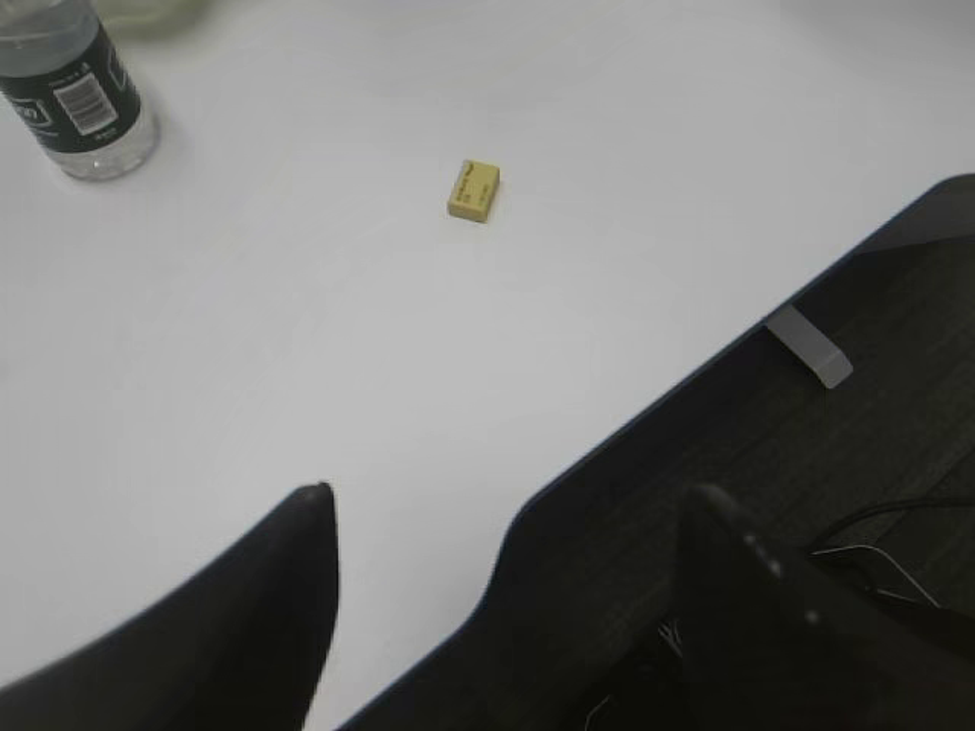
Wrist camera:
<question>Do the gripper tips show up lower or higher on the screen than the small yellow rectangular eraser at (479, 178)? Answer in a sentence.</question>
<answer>The gripper tips are lower in the picture.</answer>
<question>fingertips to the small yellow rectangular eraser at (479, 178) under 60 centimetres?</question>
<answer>yes</answer>
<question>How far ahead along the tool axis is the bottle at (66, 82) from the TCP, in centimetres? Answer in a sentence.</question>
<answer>In the gripper's forward direction, the gap from the tips to the bottle at (66, 82) measures 26.4 centimetres.</answer>
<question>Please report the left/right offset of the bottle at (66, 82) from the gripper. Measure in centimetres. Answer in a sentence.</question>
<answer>The horizontal offset in the image from the tool tip to the bottle at (66, 82) is 19.7 centimetres left.</answer>
